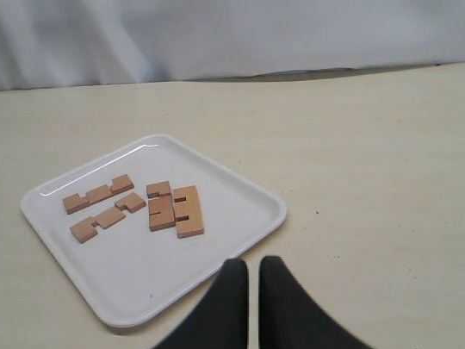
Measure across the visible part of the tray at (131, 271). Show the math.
Real size: about 19.7 cm
Edges: (66, 272), (217, 164)
Size in pixels = sqrt((217 - 66)^2 + (272 - 164)^2) = 186 px
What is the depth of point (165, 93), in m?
0.708
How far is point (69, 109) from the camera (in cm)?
70.1
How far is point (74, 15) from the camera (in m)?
0.709
